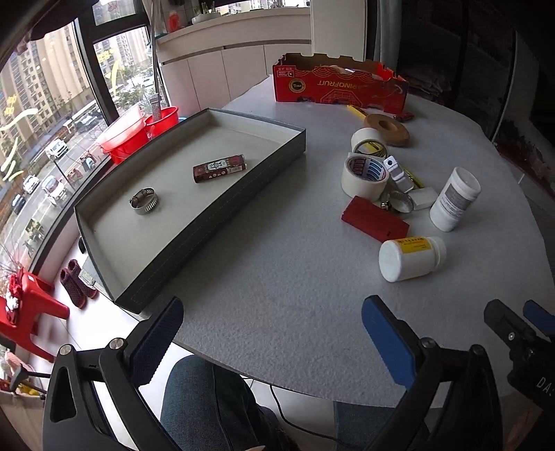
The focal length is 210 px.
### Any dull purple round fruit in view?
Nope

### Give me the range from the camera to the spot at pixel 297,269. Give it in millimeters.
About 182 millimetres.

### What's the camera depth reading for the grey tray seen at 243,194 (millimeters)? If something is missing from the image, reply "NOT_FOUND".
213 millimetres.

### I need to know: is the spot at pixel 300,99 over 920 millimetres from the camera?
Nope

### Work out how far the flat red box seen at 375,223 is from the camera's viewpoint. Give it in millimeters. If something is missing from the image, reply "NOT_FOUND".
Its depth is about 189 millimetres.

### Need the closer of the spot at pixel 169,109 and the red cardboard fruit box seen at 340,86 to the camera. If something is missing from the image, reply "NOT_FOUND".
Should be the red cardboard fruit box seen at 340,86.

